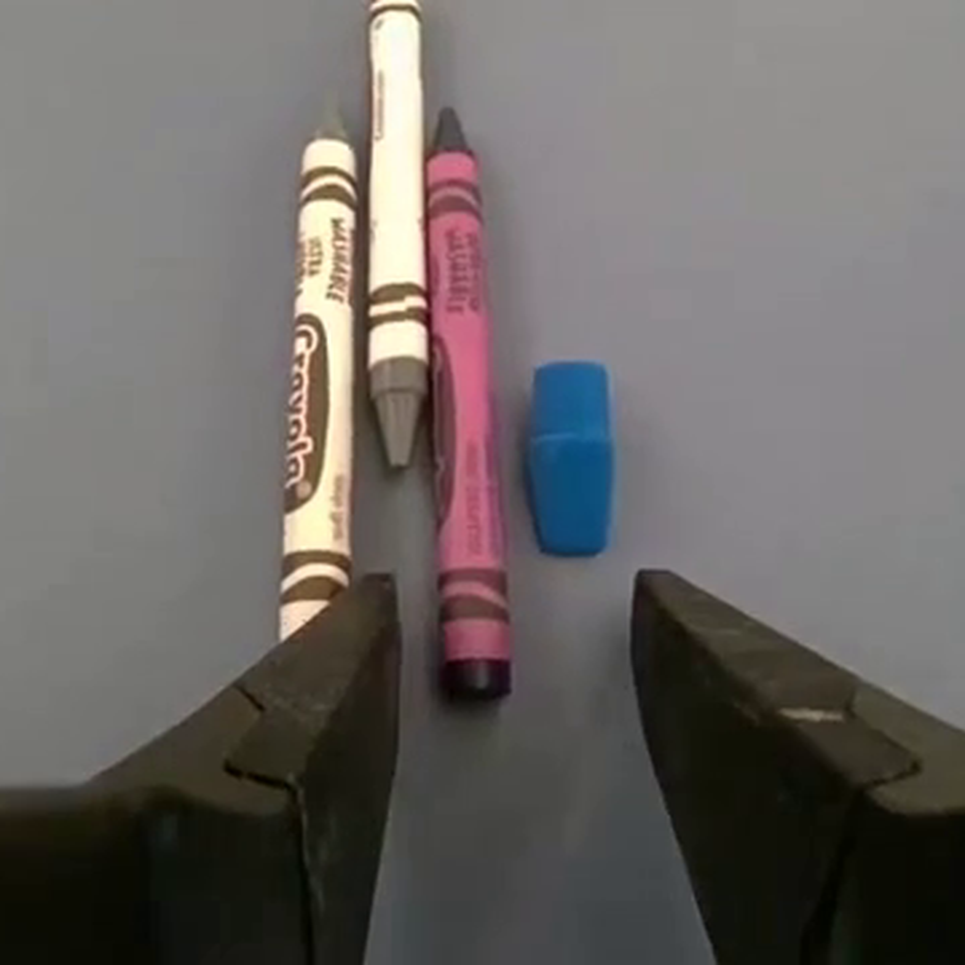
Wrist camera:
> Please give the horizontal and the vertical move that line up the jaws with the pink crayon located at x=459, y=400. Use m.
Move 0.007 m to the left and 0.025 m up to align with the pink crayon located at x=459, y=400.
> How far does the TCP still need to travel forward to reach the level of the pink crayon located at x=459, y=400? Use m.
Around 0.016 m to go.
